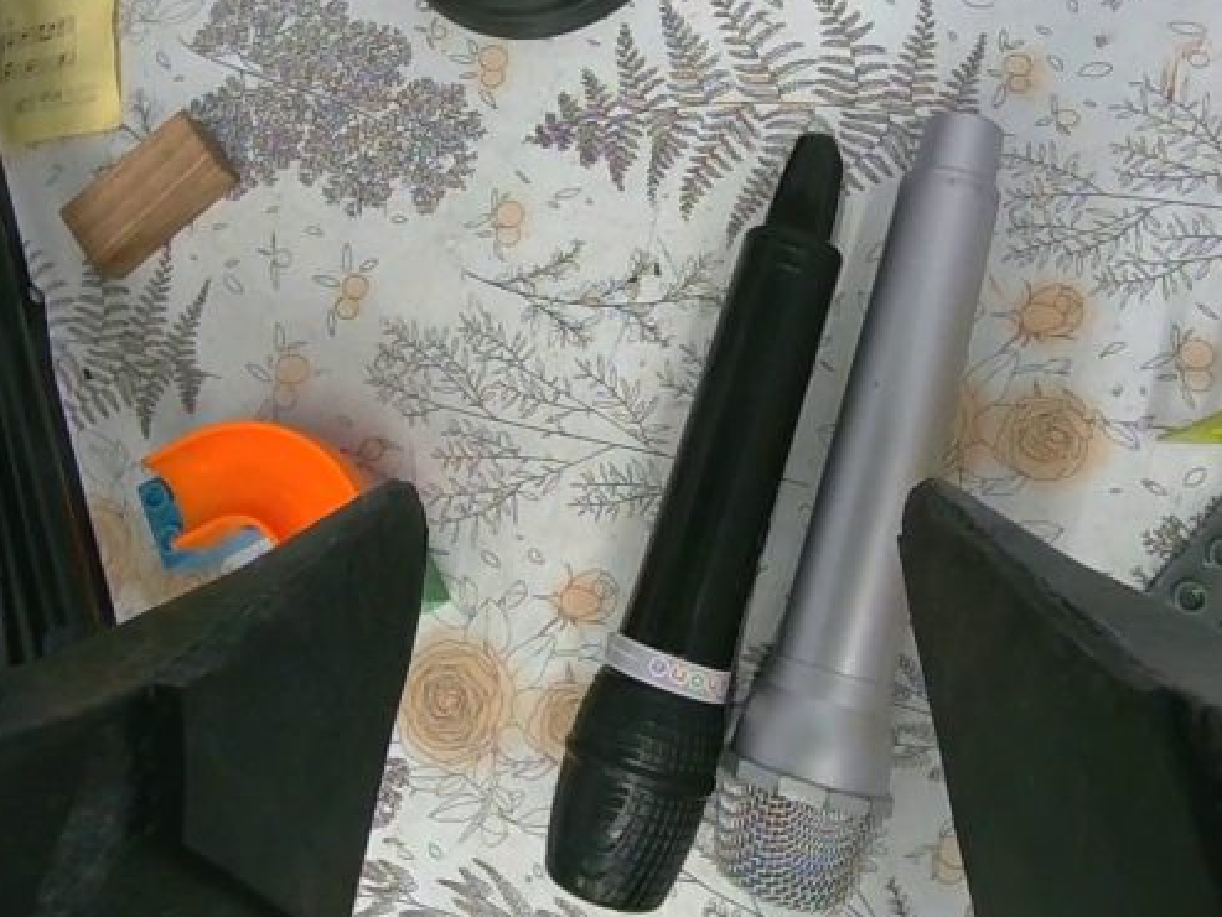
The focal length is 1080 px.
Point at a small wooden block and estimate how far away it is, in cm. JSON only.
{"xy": [172, 174], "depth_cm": 38.4}
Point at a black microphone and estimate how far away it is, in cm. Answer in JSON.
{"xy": [645, 737], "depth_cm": 29.5}
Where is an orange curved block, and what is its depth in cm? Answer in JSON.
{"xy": [251, 477], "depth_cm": 33.6}
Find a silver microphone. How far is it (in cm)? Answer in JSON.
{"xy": [806, 762], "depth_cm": 28.3}
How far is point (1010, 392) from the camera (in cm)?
33.4
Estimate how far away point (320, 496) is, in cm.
33.0
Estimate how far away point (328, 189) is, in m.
0.389
